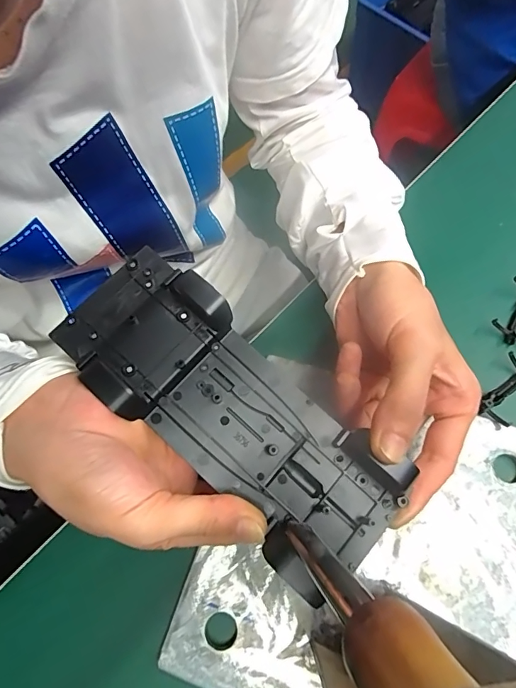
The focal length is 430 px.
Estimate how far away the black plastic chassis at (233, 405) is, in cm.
22.1
